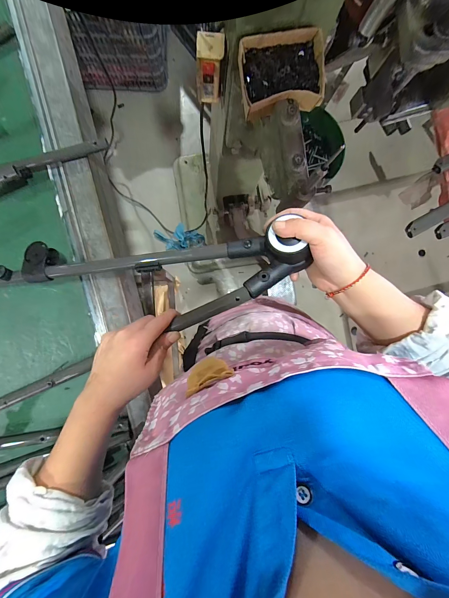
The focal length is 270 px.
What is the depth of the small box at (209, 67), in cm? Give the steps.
Edges: (211, 32), (209, 104)
Real size ≈ 13.9 cm
Size in the image = √((211 - 209)² + (104 - 32)²) = 72 px
Depth = focal length · real size / size in the image = 270 · 13.9 / 72 = 52.1 cm
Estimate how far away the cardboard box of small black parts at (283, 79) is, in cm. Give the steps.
Edges: (261, 33), (261, 117)
Real size ≈ 13.7 cm
Size in the image = 117 - 33 = 84 px
Depth = focal length · real size / size in the image = 270 · 13.7 / 84 = 44.0 cm
